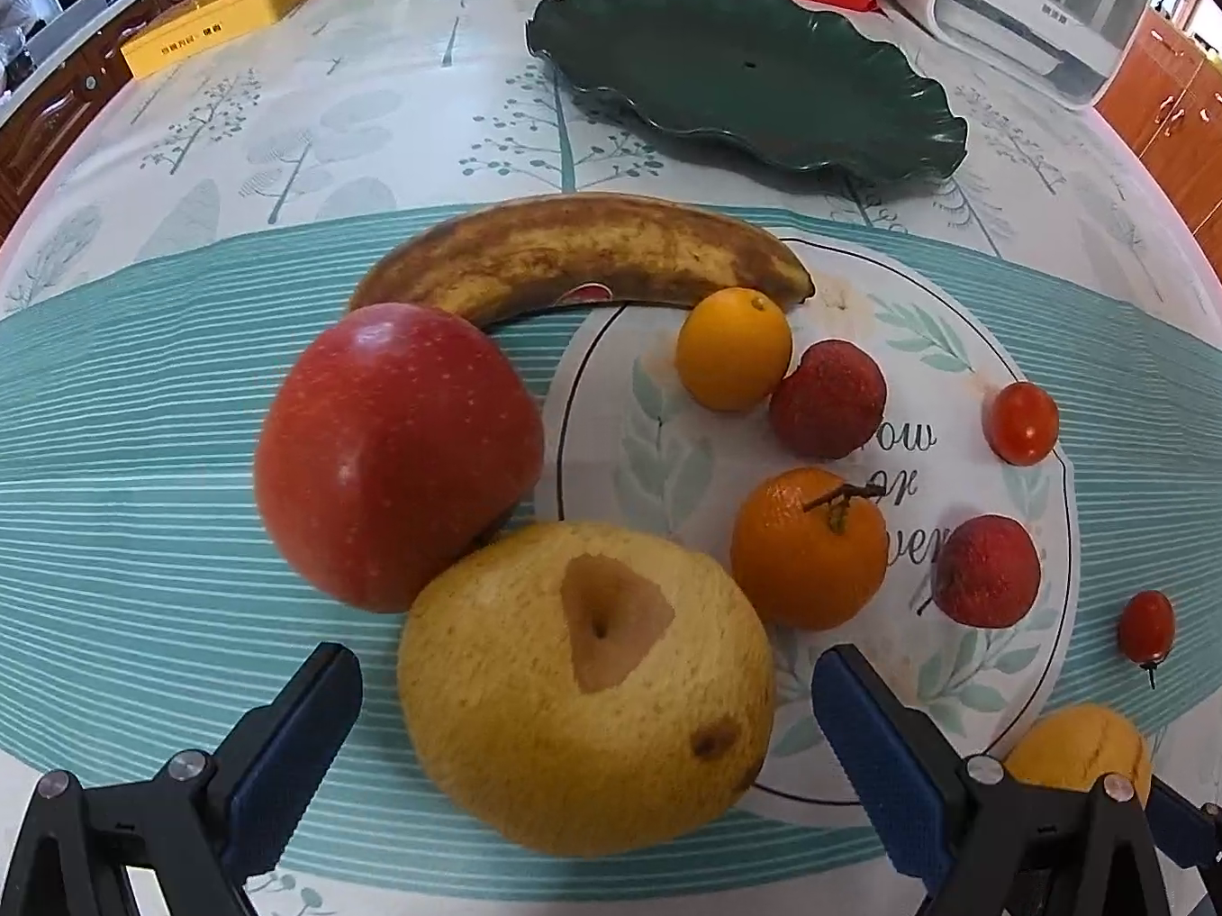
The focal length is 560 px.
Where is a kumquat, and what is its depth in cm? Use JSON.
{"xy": [732, 348], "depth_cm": 13.4}
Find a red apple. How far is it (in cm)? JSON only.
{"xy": [395, 450], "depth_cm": 9.0}
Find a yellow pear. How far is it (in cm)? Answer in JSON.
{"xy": [583, 684], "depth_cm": 8.2}
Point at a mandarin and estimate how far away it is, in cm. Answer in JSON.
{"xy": [810, 546], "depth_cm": 11.5}
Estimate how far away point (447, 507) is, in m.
0.096
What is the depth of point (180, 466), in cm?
15.2
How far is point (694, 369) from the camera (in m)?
0.142
